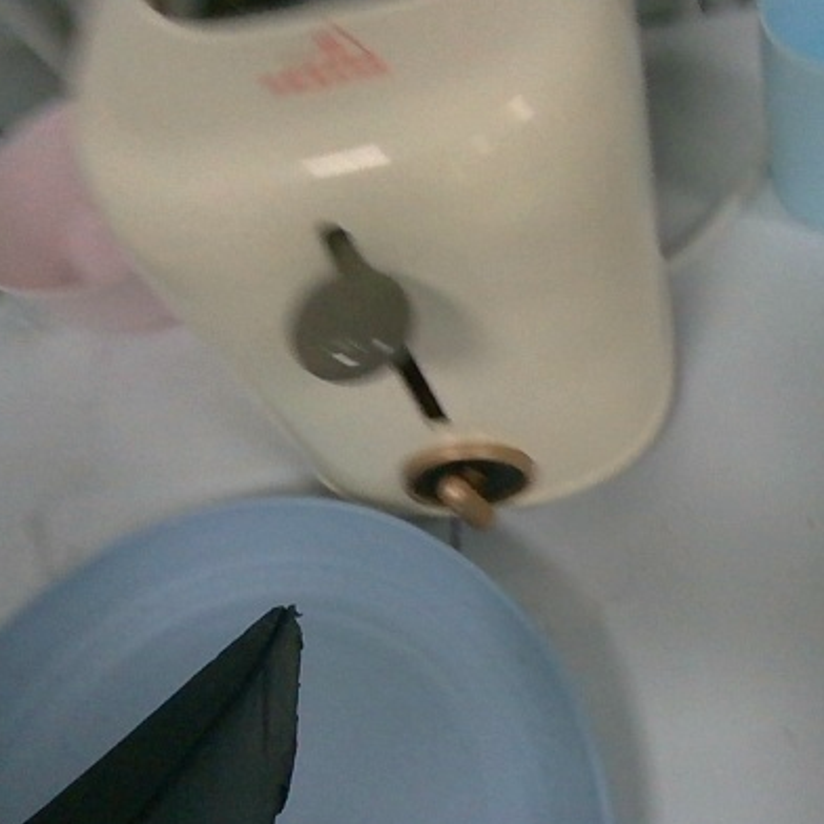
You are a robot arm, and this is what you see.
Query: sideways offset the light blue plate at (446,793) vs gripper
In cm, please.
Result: Something like 3.8cm to the left.
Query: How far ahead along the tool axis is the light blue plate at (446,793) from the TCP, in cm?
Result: Still 9.5cm.
